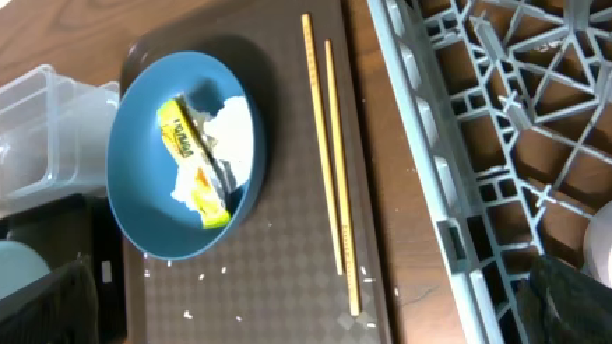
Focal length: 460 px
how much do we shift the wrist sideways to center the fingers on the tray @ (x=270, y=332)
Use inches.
left: 1.2 inches
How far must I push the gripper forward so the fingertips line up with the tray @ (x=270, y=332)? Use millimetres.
226 millimetres
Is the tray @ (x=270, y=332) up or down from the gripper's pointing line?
down
